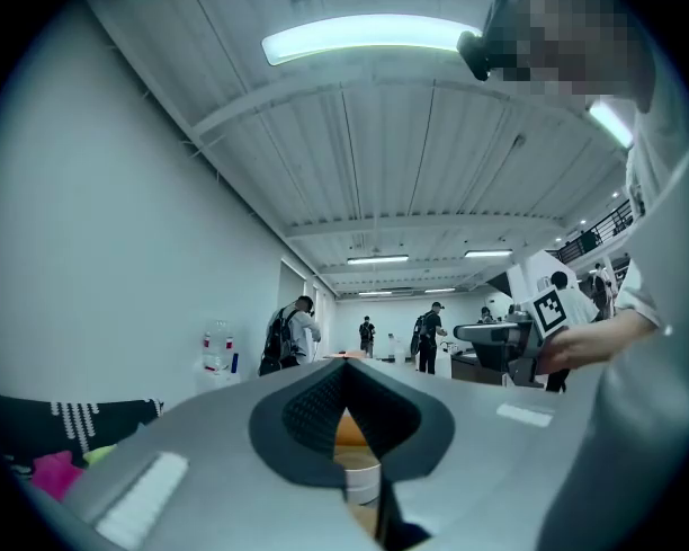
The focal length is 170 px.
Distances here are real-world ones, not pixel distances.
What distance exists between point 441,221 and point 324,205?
69.42 inches

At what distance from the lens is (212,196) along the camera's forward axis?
1.389 meters

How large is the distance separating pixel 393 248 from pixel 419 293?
249.7 cm

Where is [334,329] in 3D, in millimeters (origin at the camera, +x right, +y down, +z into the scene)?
(-304, 1721, 5263)

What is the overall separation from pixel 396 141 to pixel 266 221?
1.873m

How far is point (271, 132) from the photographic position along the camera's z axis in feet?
3.993

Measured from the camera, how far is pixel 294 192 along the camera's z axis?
199.2 cm

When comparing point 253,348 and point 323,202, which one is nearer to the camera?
point 253,348

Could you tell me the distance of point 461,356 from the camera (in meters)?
2.254

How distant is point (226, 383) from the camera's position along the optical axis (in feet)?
3.653

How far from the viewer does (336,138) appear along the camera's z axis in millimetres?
1330

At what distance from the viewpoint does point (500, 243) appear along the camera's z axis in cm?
308.9

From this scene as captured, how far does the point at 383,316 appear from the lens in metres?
5.199

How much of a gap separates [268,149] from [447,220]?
2.549 meters

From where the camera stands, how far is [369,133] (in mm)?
1287

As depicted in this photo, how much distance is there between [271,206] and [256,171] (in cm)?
61.7

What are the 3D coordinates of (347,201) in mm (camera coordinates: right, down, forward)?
(38, -1004, 2181)

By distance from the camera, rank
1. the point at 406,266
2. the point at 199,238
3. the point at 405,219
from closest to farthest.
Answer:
1. the point at 199,238
2. the point at 405,219
3. the point at 406,266

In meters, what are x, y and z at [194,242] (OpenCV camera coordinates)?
(-1.339, -0.289, 1.212)

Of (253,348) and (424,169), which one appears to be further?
(253,348)

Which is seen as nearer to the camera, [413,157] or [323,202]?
[413,157]

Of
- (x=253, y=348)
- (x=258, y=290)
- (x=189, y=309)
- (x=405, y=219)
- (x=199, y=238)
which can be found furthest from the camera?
(x=405, y=219)

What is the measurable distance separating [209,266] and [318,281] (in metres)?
3.612
